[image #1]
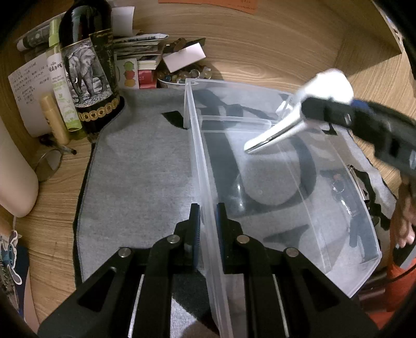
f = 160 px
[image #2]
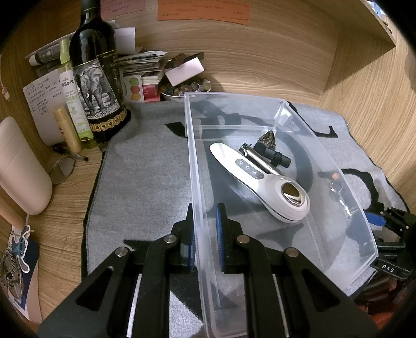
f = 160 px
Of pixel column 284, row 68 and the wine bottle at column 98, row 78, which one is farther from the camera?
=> In terms of distance to the camera, between the wine bottle at column 98, row 78 and pixel column 284, row 68 the larger belongs to pixel column 284, row 68.
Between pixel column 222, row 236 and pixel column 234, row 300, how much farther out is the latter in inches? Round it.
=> Taking pixel column 222, row 236 as the reference, pixel column 234, row 300 is farther away by 1 in.
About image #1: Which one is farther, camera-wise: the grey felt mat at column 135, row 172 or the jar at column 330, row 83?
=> Given the grey felt mat at column 135, row 172 and the jar at column 330, row 83, the farther one from the lens is the grey felt mat.
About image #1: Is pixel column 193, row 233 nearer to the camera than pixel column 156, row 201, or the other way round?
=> The nearer to the camera, of pixel column 156, row 201 and pixel column 193, row 233, is pixel column 193, row 233.
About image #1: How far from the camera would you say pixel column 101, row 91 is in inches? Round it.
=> Pixel column 101, row 91 sits 6 in from the camera.
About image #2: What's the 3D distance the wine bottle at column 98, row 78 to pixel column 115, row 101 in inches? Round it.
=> A straight line from the wine bottle at column 98, row 78 to pixel column 115, row 101 would be 2 in long.
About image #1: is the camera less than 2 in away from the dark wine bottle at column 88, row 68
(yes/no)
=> no
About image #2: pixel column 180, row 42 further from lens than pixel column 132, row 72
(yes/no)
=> yes
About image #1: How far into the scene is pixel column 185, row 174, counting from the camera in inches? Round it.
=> In camera coordinates, pixel column 185, row 174 has a depth of 7 in.
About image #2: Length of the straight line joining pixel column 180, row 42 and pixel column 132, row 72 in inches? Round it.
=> The real-world distance between pixel column 180, row 42 and pixel column 132, row 72 is approximately 6 in.
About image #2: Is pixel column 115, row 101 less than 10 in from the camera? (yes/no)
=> yes
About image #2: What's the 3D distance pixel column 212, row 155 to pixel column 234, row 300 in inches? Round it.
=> The straight-line distance between pixel column 212, row 155 and pixel column 234, row 300 is 7 in.
